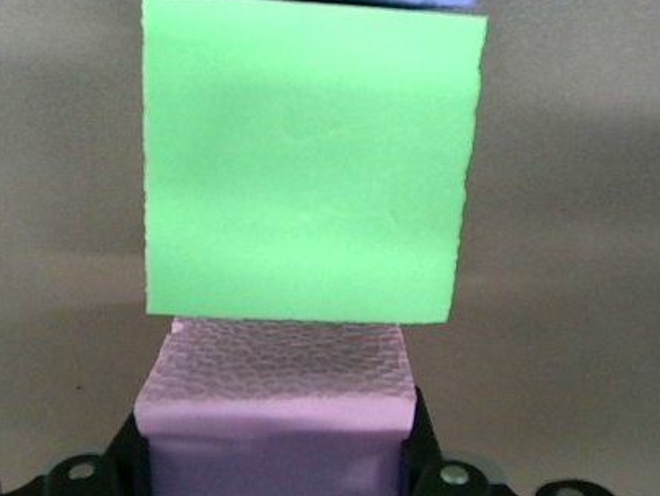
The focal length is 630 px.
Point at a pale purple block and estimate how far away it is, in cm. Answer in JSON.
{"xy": [279, 451], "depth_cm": 12.1}
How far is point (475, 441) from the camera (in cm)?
19.8
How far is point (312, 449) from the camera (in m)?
0.122
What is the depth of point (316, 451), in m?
0.122
